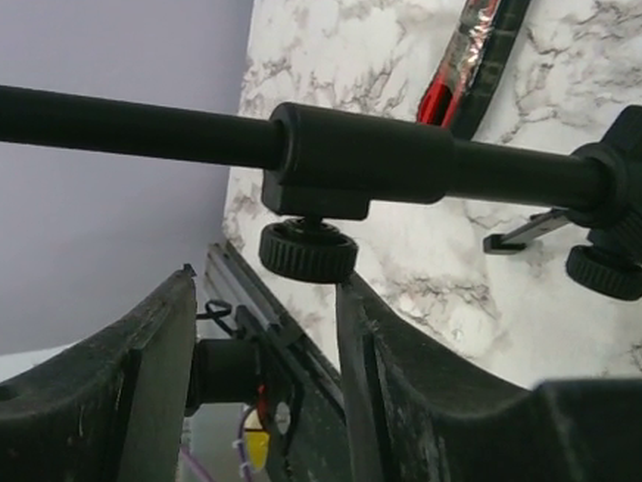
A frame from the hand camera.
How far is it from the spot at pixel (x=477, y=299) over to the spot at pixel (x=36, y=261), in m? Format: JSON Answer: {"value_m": 0.641}
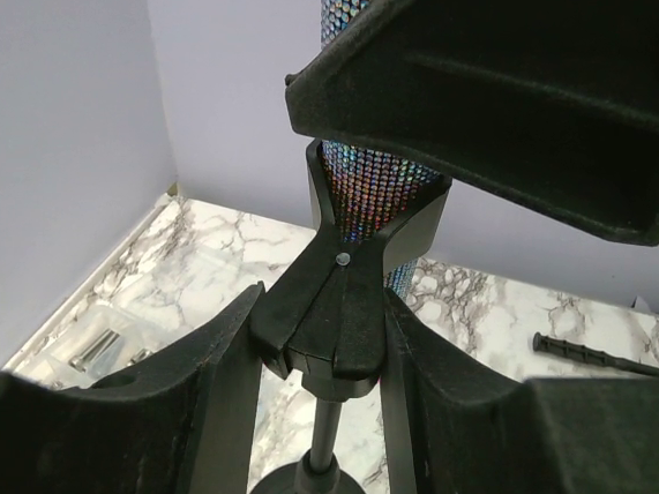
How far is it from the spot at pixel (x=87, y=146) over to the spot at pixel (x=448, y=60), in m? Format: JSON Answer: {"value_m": 0.493}
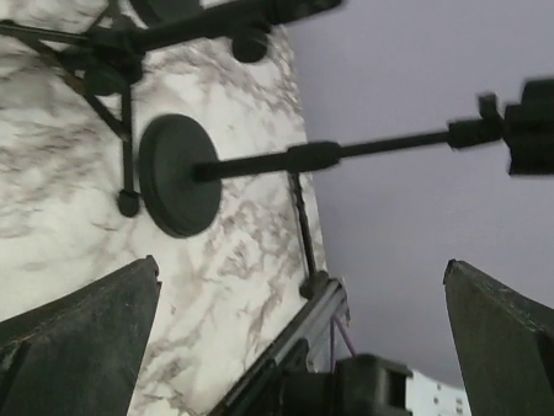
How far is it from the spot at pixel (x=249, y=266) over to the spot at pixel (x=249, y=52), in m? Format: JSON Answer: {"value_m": 0.333}
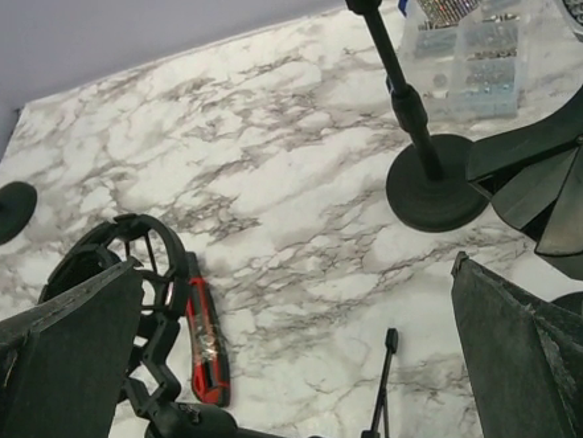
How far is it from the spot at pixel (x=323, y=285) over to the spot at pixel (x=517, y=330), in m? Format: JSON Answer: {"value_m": 0.439}
